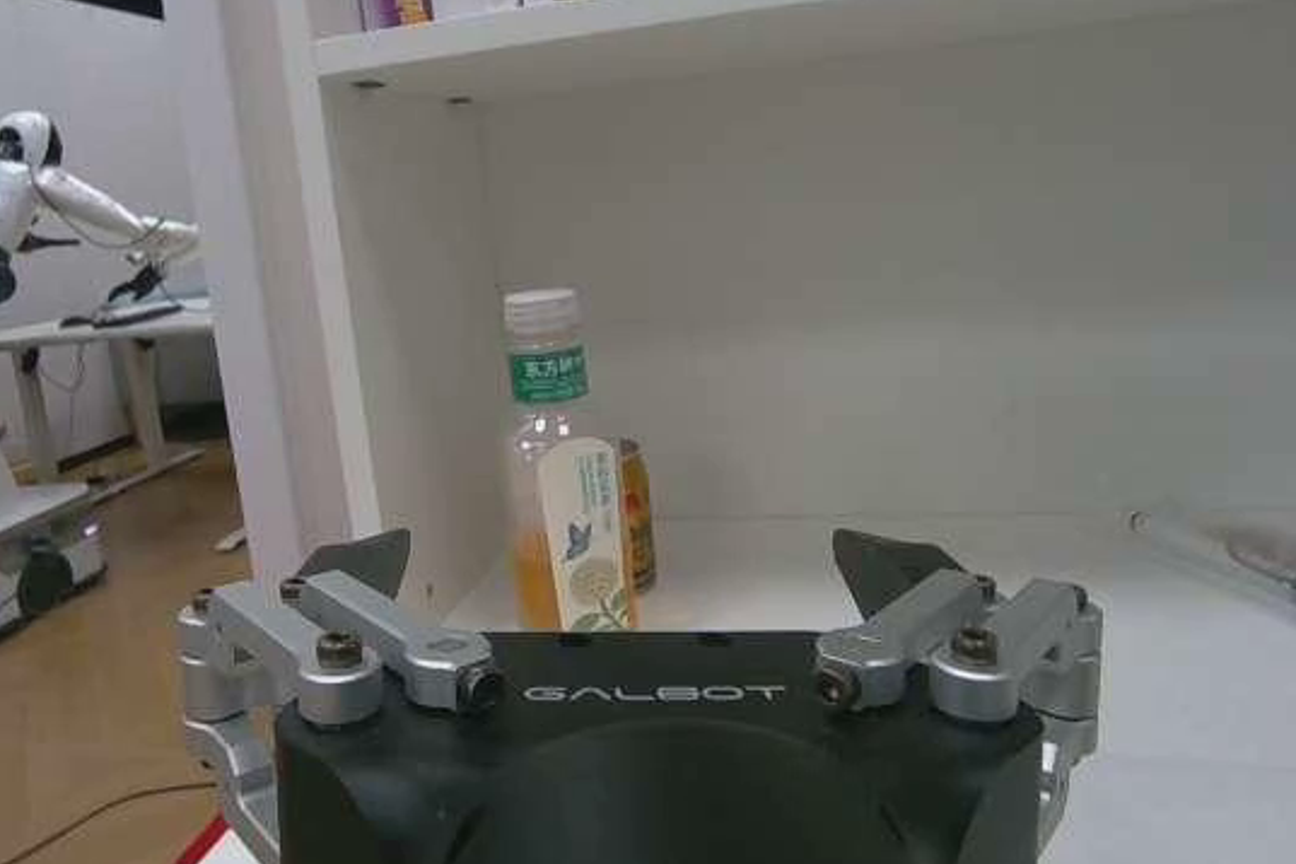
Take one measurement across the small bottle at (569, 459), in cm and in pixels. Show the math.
True size ≈ 5.9 cm
Opposite edges: (507, 465), (618, 456)
Apparent size = √((618 − 507)² + (465 − 456)²) = 111 px
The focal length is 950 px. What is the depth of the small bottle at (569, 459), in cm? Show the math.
Distance = focal length × true size ÷ apparent size = 950 × 5.9 ÷ 111 = 50.5 cm
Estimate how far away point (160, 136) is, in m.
4.82
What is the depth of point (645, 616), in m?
0.57
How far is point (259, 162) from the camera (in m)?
0.78
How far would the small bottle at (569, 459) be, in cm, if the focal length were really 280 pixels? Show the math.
Distance = focal length × true size ÷ apparent size = 280 × 5.9 ÷ 111 = 14.9 cm
